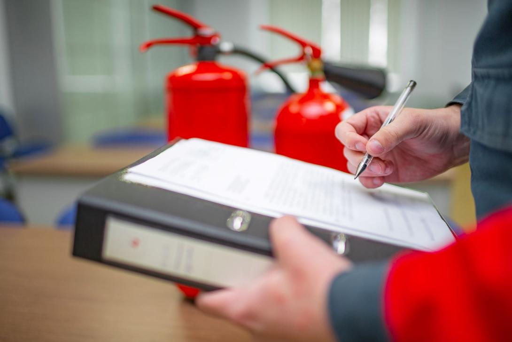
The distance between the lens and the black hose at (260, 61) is 101.6 cm.
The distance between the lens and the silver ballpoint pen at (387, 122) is 71.5 cm.
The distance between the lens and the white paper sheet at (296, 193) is 64.3 cm.
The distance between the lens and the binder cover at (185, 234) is 53.2 cm.
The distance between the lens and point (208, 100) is 86.5 cm.
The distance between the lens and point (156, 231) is 53.4 cm.
